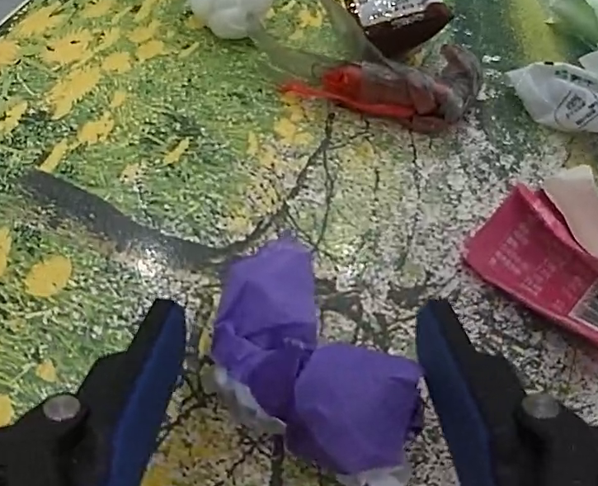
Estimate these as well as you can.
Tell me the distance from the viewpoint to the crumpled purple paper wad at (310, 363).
That's 4.4 inches.
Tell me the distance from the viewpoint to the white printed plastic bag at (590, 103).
That's 7.4 inches.
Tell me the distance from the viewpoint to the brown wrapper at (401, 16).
That's 7.9 inches.
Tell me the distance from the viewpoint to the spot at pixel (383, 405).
That's 4.2 inches.
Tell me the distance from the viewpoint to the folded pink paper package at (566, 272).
That's 6.0 inches.
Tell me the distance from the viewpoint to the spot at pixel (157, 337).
That's 3.8 inches.
